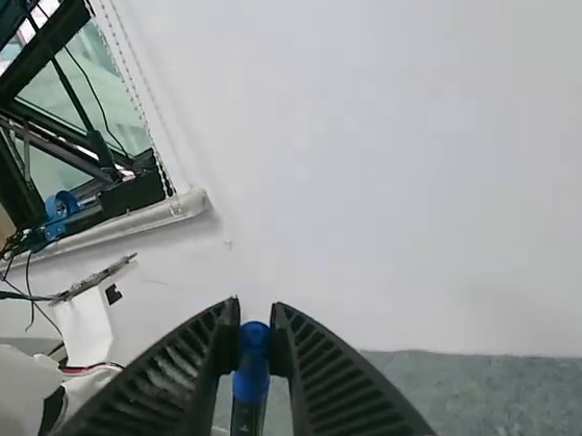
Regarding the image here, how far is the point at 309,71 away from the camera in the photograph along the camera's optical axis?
0.524m

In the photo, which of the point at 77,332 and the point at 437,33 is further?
the point at 437,33

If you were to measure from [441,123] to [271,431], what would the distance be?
38.1 centimetres

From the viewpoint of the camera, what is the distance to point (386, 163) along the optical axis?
510mm

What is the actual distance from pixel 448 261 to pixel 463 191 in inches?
3.28

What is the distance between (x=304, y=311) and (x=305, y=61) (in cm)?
34.1

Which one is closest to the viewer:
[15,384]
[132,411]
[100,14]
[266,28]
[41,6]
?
[132,411]

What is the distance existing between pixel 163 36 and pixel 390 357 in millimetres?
512

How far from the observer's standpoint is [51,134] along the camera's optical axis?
1.513m

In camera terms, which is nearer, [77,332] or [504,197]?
[77,332]

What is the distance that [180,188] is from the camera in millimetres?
730

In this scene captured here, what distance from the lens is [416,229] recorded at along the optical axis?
51.8 centimetres

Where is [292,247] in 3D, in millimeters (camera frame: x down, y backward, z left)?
(40, -638, -1)

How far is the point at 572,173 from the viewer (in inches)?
16.15

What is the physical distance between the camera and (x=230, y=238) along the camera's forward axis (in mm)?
705

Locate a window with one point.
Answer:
(39, 101)

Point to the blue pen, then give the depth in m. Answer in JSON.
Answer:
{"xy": [248, 365], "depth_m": 0.125}

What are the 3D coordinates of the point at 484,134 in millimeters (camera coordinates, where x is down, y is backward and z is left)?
(-78, -440, -180)

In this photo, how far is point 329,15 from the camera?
48.7 cm
